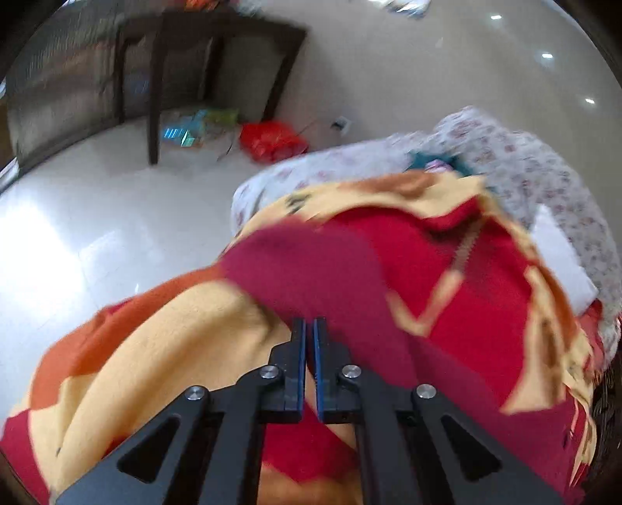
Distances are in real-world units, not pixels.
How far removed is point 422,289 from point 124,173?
1.28 meters

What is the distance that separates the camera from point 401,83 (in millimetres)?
801

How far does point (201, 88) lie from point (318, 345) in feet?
7.21

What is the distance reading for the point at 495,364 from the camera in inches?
5.71

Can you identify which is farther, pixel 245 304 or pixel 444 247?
pixel 444 247

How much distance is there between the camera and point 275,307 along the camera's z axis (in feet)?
0.48

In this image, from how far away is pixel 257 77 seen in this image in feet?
3.92

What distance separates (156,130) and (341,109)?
3.015 feet

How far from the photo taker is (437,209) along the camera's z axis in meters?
0.26

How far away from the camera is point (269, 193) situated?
0.32m

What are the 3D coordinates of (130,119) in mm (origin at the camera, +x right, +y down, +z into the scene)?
(-1289, -1019, 1118)

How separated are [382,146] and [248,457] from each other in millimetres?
625

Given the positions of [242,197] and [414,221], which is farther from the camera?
[242,197]

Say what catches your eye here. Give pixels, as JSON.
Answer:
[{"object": "dark wooden table", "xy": [214, 52]}]

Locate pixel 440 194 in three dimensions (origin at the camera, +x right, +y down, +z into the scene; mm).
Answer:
(167, -85, 263)

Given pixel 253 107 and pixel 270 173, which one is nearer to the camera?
pixel 270 173

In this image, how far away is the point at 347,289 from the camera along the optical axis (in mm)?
145

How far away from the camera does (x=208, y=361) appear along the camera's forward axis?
4.75 inches
